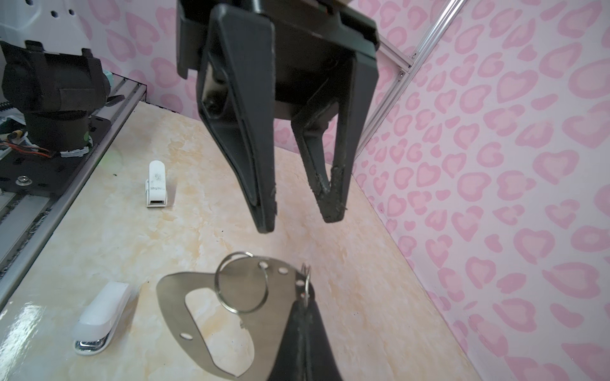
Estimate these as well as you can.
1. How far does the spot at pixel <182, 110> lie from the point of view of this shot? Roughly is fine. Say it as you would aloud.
six hundred fifty-two millimetres
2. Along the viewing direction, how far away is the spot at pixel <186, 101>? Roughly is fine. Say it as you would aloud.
six hundred forty millimetres
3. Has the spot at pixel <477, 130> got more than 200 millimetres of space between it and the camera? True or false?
true
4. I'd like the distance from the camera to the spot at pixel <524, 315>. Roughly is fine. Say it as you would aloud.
four hundred twenty millimetres
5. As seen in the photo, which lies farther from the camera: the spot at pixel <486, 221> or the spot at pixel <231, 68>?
the spot at pixel <486, 221>
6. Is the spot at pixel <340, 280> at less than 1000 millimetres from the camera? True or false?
true
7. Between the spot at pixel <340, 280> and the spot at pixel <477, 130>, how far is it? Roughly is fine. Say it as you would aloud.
five hundred one millimetres
